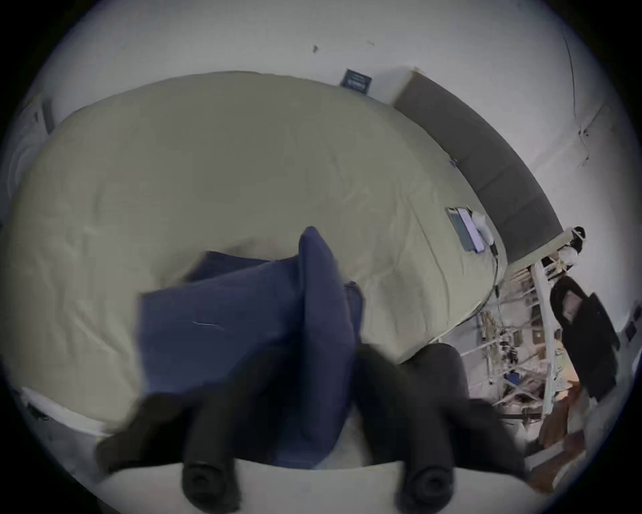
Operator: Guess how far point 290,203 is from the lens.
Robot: 0.27 meters
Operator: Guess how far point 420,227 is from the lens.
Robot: 0.37 meters
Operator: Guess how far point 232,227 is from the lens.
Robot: 0.22 meters
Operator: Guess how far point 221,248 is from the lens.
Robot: 0.20 meters
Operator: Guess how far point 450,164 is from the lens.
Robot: 0.62 meters
